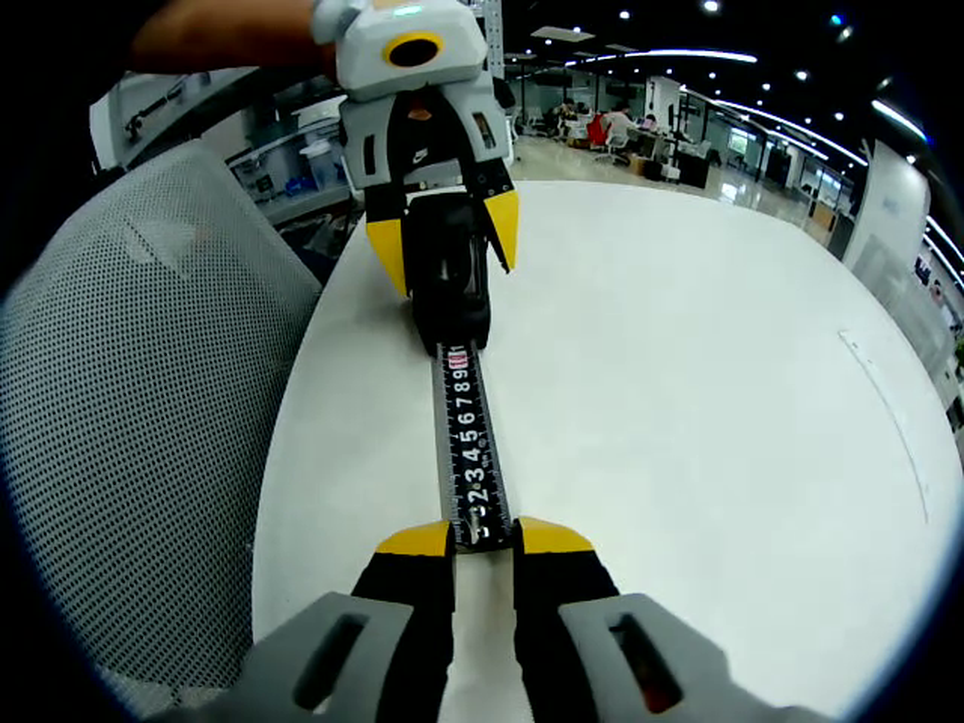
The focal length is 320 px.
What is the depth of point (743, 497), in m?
0.119
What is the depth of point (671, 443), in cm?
14.8
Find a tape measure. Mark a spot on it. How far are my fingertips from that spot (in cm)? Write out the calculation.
Where the fingertips would meet: pixel (496, 518), depth ≈ 12.5 cm
Tape measure: pixel (470, 470), depth ≈ 13.6 cm
Forward = object depth - fingertip depth = 13.6 - 12.5 = 1.1 cm
Right of the fingertips ≈ -1.1 cm
Down from the fingertips ≈ -1.9 cm
Total distance = sqrt(forward^2 + right^2 + down^2) = sqrt(1.1^2 + (-1.1)^2 + (-1.9)^2) = 2.5 cm
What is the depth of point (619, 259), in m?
0.278
